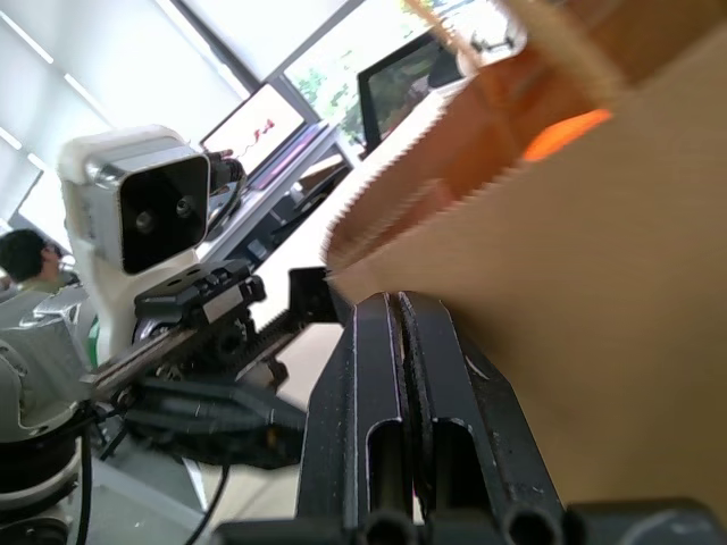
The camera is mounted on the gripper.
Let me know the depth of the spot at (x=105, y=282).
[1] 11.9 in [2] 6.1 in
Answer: 2
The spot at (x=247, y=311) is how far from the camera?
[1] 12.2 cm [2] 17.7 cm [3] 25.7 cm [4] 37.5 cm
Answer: 2
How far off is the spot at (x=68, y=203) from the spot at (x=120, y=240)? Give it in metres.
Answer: 0.019 m
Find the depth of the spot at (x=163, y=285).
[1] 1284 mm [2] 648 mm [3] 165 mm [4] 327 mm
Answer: 3
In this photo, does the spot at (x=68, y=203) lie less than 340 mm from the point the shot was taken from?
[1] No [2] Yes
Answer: 2
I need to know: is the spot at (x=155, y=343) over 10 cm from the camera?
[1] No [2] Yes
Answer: 2
